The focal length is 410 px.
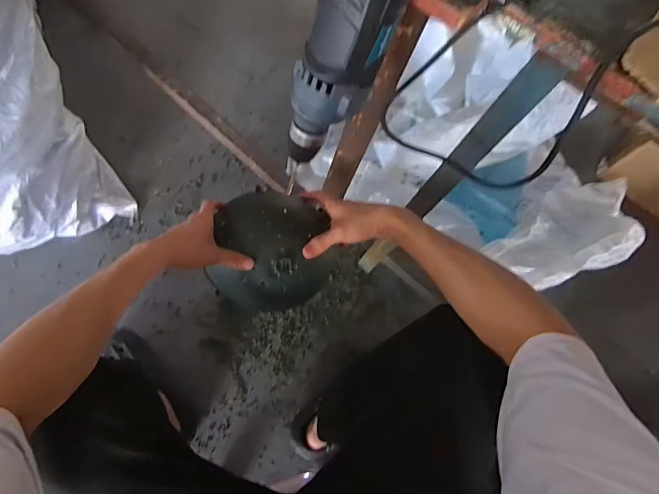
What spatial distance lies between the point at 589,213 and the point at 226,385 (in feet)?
2.686

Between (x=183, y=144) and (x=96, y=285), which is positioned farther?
(x=183, y=144)

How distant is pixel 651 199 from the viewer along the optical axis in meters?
1.292

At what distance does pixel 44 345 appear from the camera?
0.360 meters

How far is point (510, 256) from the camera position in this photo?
2.575 feet

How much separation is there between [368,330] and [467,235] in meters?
0.333

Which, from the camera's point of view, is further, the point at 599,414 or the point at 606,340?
the point at 606,340

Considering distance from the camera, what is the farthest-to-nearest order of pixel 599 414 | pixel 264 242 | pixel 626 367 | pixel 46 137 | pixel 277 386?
pixel 626 367, pixel 277 386, pixel 46 137, pixel 264 242, pixel 599 414

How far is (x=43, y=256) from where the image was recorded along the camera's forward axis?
3.080ft

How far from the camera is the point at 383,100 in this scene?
55.0 centimetres

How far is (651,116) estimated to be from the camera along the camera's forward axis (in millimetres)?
382

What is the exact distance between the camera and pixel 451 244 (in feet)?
1.675

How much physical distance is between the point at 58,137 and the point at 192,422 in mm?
679

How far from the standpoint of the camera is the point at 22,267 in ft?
3.046

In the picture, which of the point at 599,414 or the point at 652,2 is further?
the point at 652,2

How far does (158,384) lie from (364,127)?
25.40 inches

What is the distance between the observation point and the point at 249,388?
36.38 inches

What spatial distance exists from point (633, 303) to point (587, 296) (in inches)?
4.19

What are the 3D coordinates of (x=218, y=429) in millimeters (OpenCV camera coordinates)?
(-253, 409, 885)

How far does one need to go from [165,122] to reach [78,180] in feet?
0.981

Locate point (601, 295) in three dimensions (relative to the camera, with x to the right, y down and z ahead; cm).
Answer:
(77.7, 14.2, 131.6)

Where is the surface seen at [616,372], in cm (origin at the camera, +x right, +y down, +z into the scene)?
(78.4, 35.0, 125.9)

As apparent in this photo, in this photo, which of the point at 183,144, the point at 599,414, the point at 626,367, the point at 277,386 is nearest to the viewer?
the point at 599,414
